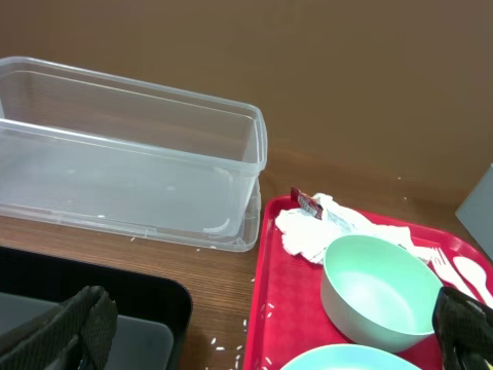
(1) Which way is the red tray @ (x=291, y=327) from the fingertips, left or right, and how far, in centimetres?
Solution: 1.4 centimetres right.
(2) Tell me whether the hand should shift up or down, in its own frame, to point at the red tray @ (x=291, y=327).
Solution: Down.
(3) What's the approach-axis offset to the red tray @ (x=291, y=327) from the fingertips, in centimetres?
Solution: About 13.7 centimetres.
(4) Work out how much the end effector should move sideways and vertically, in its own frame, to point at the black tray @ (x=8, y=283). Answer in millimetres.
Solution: 203 millimetres left; 106 millimetres down.
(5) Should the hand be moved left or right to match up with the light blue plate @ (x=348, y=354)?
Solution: Right.
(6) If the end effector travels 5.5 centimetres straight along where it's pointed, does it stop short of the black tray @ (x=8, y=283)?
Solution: Yes.
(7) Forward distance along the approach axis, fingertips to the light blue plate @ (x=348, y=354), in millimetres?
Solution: About 107 millimetres.
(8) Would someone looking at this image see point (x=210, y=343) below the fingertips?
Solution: Yes.
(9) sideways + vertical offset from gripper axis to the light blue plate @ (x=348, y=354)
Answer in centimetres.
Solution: 5.9 centimetres right; 16.3 centimetres down.
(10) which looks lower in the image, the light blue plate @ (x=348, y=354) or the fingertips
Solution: The light blue plate @ (x=348, y=354).
